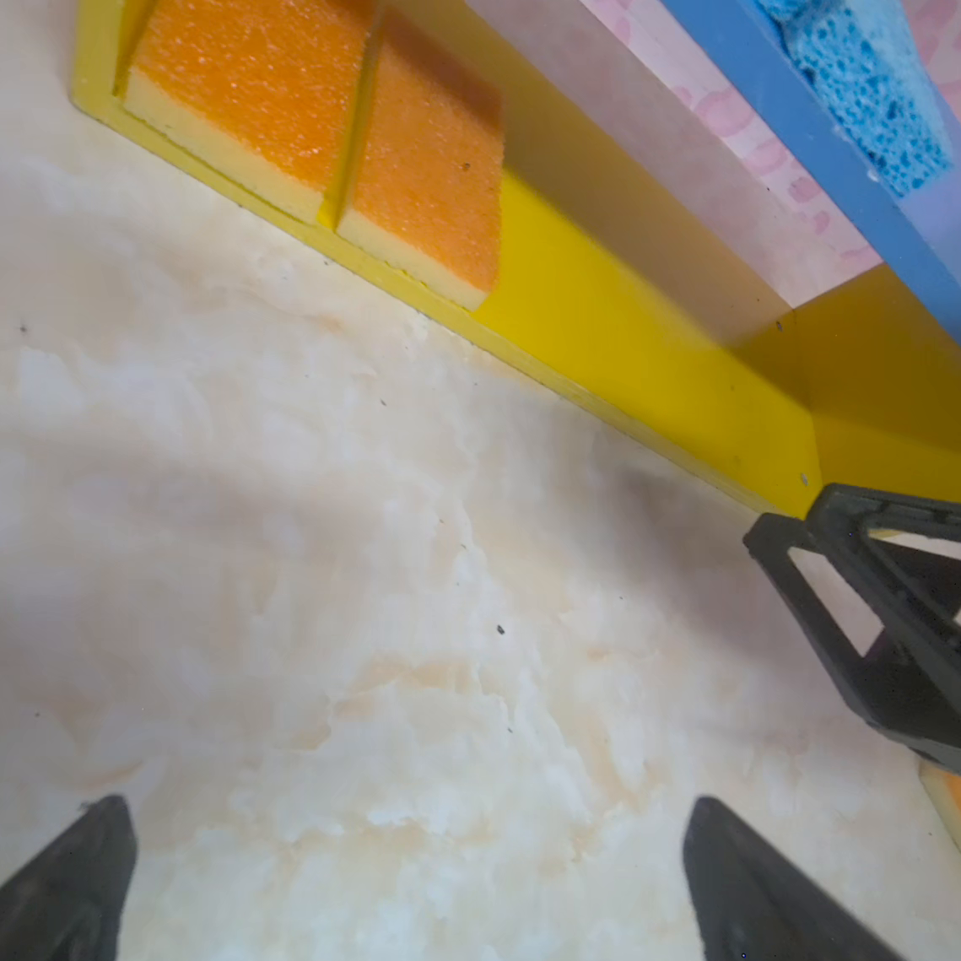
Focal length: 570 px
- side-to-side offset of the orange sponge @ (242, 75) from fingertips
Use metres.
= 0.053 left
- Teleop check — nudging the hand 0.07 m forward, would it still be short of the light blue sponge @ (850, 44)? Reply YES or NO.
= YES
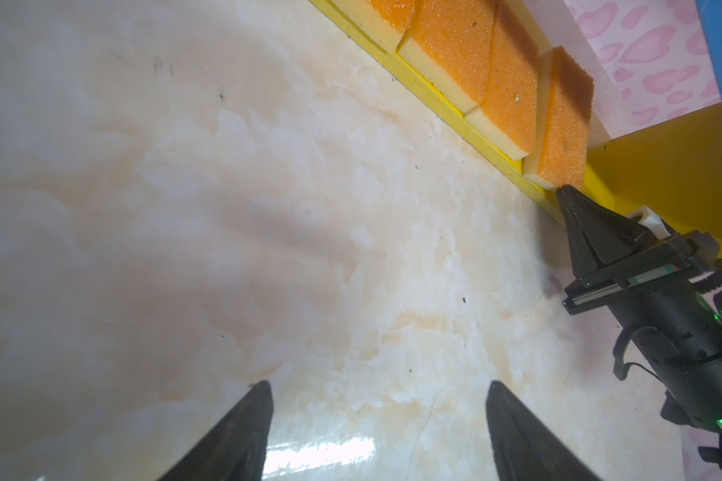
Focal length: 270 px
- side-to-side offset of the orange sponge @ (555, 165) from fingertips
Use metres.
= 0.171 right
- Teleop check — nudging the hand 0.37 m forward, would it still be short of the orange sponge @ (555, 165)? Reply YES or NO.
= NO
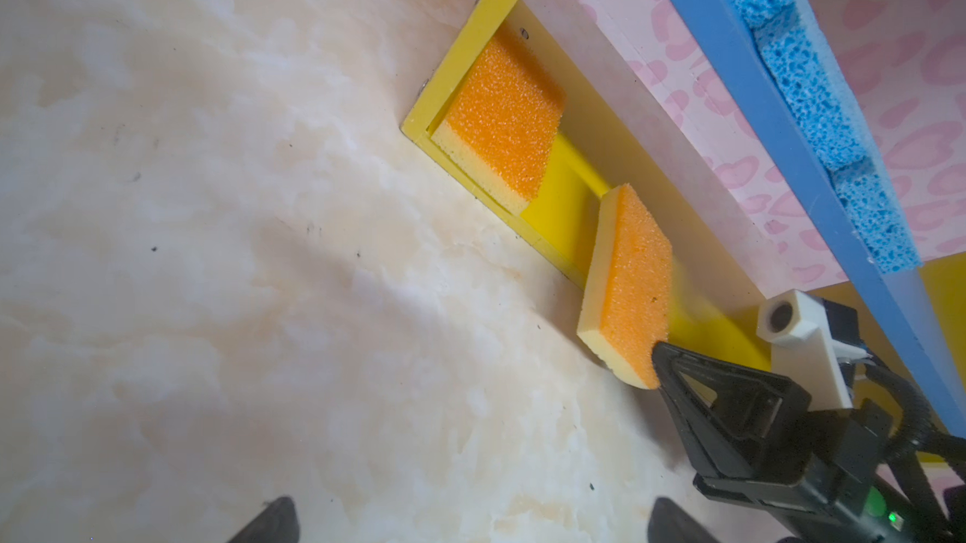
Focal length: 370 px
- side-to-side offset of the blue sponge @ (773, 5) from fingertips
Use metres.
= 0.120 right
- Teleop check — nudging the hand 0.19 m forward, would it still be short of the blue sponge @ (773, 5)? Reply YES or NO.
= NO
